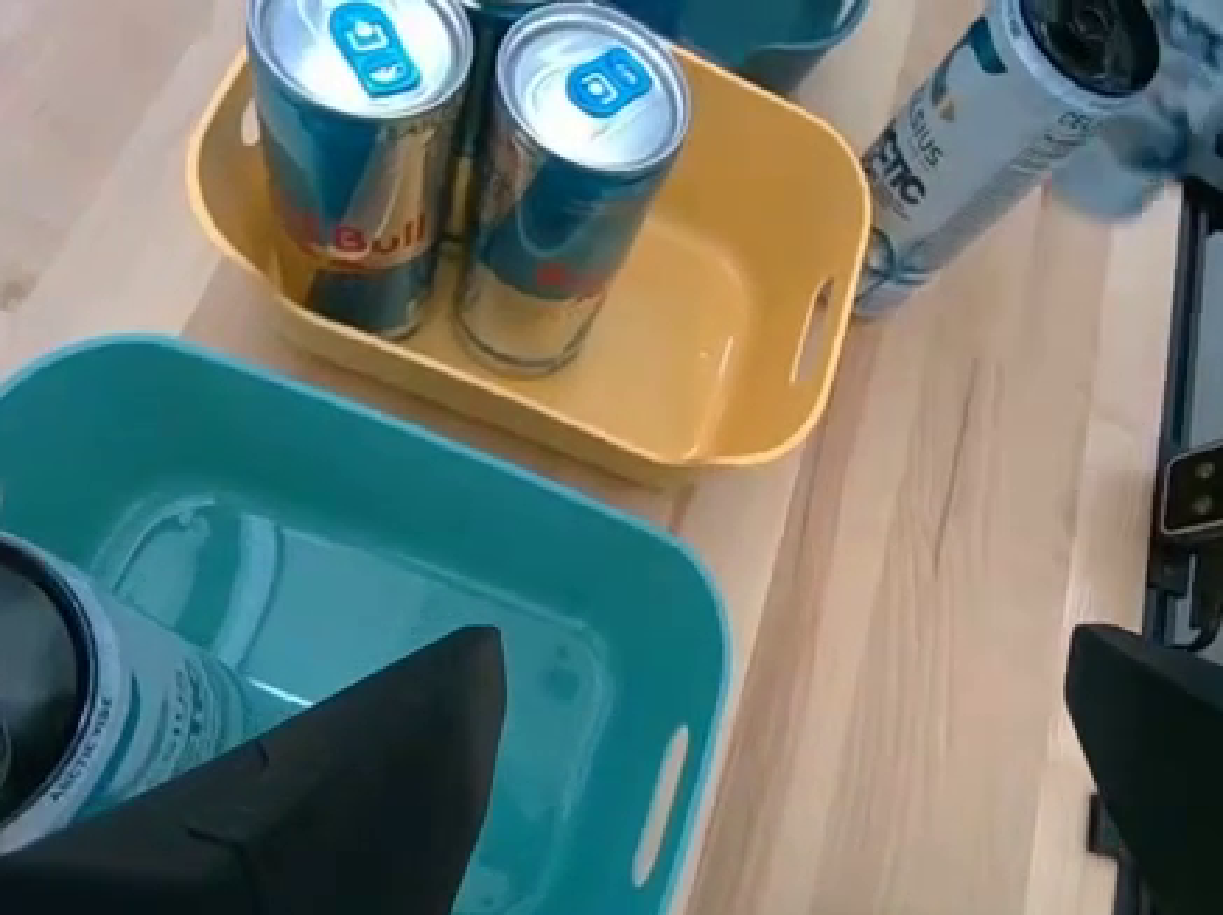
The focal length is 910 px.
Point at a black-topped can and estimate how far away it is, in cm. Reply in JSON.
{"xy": [6, 703], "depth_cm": 14.0}
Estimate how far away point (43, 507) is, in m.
0.252
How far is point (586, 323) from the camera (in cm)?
32.4
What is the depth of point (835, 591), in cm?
37.5
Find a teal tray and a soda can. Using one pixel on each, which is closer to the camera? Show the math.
Teal tray: at (312, 533), depth ≈ 30.8 cm
Soda can: at (362, 60), depth ≈ 21.5 cm
Depths: 21.5 < 30.8
Closer to the camera: soda can
